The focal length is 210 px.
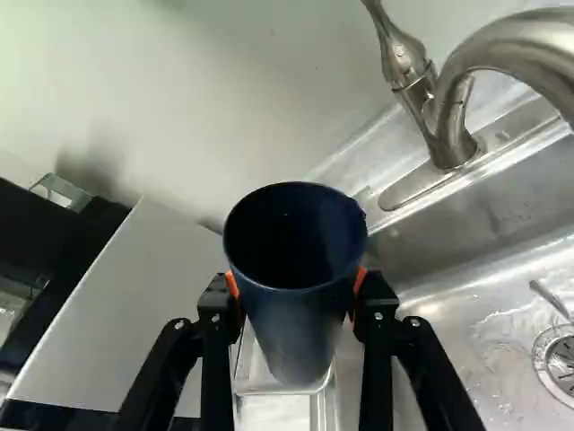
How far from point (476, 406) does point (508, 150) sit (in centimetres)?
39.0

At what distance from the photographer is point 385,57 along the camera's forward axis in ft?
0.778

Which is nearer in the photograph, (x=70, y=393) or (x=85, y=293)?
(x=70, y=393)

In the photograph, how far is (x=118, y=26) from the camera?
302 millimetres

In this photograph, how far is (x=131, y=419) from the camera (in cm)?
7.8

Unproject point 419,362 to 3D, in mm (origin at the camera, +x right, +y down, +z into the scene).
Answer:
(61, 68, 105)

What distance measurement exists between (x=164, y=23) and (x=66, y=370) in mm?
489

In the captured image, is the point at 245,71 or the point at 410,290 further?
the point at 410,290

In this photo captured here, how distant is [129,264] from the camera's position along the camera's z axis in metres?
0.370

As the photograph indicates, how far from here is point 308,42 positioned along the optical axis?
314 millimetres

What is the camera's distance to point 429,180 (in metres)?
0.338

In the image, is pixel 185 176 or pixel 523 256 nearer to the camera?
pixel 523 256

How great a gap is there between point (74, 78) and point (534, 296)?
2.807 ft

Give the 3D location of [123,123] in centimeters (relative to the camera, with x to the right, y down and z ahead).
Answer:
(-33.2, -19.5, 40.7)

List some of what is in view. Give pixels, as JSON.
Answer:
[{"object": "dark blue cup", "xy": [300, 337]}]

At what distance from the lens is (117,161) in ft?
1.532

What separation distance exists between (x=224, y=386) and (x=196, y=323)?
0.047 m

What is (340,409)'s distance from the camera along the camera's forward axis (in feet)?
0.913
